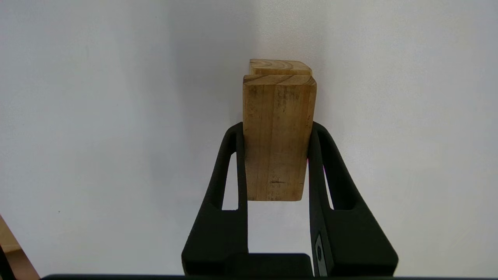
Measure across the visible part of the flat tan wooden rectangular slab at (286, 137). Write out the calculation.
Physical span ~ 3.1 cm
Endpoints: (244, 137), (309, 138)
Apparent span = sqrt((309 - 244)**2 + (138 - 137)**2) = 65 px
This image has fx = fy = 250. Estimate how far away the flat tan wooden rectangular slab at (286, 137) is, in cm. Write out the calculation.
Distance = focal length * physical span / apparent span = 250 * 3.1 / 65 = 11.9 cm
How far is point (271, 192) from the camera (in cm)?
13.7
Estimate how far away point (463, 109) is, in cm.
19.0
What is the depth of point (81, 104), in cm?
17.3
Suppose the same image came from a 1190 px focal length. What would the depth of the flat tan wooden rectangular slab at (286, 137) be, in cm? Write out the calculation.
Distance = focal length * physical span / apparent span = 1190 * 3.1 / 65 = 56.8 cm
